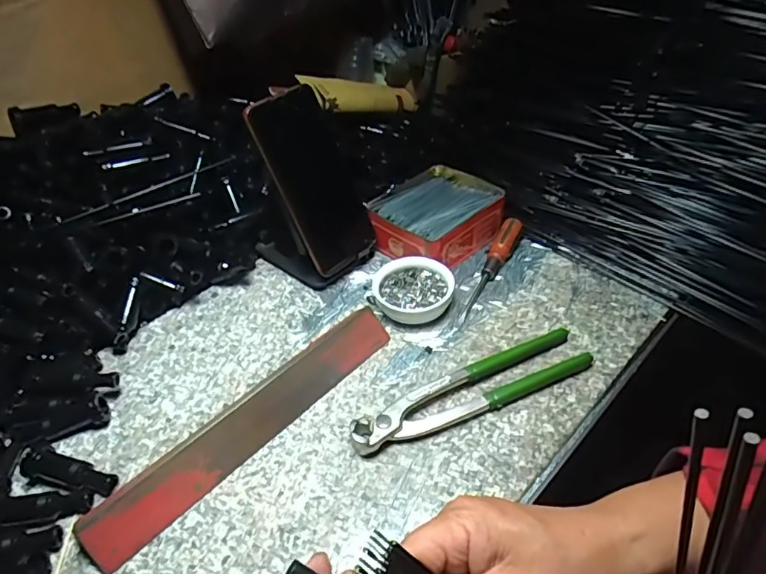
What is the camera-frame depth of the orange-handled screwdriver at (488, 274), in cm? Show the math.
Edges: (518, 219), (462, 323)
Real size across the view: about 11.5 cm
Size in pixels = sqrt((518 - 462)^2 + (323 - 219)^2) = 118 px
Focal length: about 520 px
Depth = focal length * real size / size in pixels = 520 * 11.5 / 118 = 50.7 cm
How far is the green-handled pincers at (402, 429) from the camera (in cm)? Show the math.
Edges: (357, 452), (590, 353)
Real size across the view: about 19.5 cm
Size in pixels = sqrt((590 - 357)^2 + (452 - 353)^2) = 253 px
Depth = focal length * real size / size in pixels = 520 * 19.5 / 253 = 40.1 cm
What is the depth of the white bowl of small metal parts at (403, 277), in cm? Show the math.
Edges: (366, 297), (453, 297)
Real size across the view: about 8.0 cm
Size in pixels = 453 - 366 = 87 px
Depth = focal length * real size / size in pixels = 520 * 8.0 / 87 = 47.8 cm
